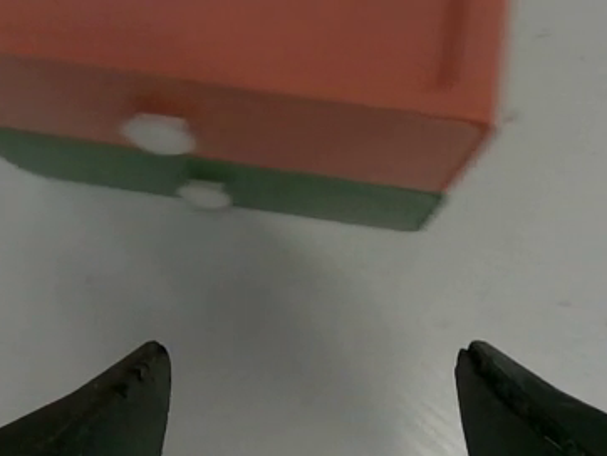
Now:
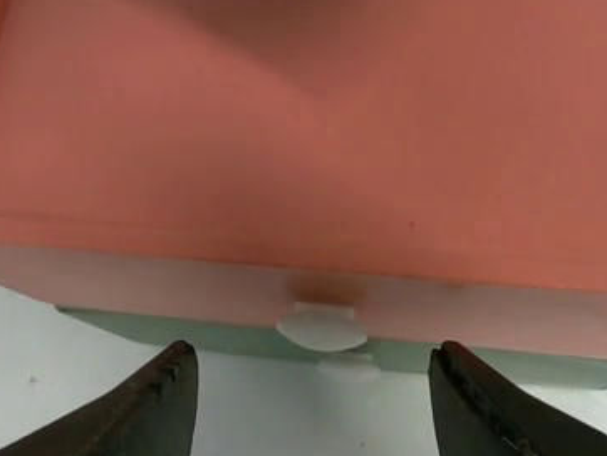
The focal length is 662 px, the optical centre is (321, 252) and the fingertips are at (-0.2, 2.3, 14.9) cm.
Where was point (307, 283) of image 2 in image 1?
[146, 93]
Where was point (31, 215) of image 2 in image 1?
out of view
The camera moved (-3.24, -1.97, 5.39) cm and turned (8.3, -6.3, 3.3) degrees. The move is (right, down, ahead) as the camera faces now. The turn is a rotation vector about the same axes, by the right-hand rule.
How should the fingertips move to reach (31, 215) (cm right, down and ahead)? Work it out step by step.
Same point in image 1: out of view, so can't triangulate
Estimated depth ≈ 13.6 cm
Right of the camera = (x − centre x) × depth ÷ focal length = (31 − 321) × 13.6 ÷ 662 = -6.0 cm
Down from the camera = (y − centre y) × depth ÷ focal length = (215 − 252) × 13.6 ÷ 662 = -0.8 cm
From the fingertips = (right, down, depth) − fingertips = (-6.0, -0.8, 13.6) − (-0.2, 2.3, 14.9) = (-5.8, -3.1, -1.3) cm
Would the fingertips close on that exact spot? no
